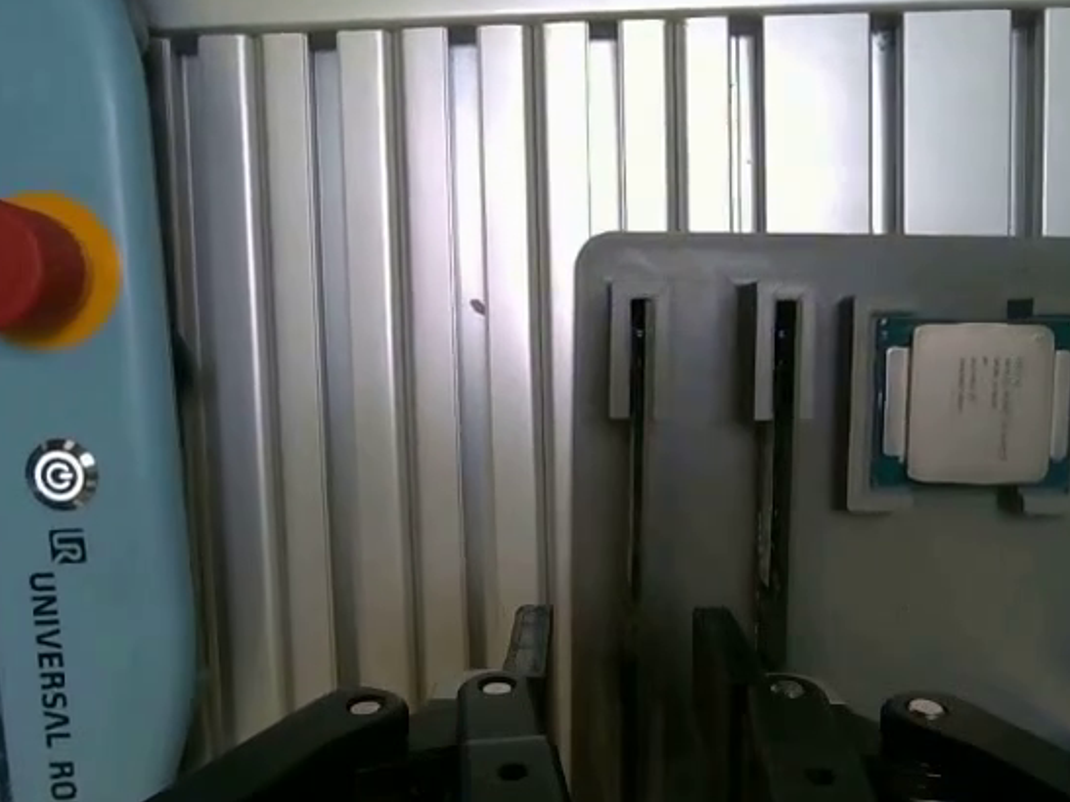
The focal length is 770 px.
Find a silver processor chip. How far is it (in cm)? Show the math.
Location: (980, 390)
Edges: (978, 484), (983, 324)
Apparent size = √((983 - 978)² + (484 - 324)²) = 160 px
Actual size ≈ 4.2 cm
Depth = focal length × actual size / apparent size = 770 × 4.2 / 160 = 20.2 cm
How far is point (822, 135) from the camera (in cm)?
22.0
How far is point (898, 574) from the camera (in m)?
0.218
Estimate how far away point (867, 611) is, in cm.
21.9
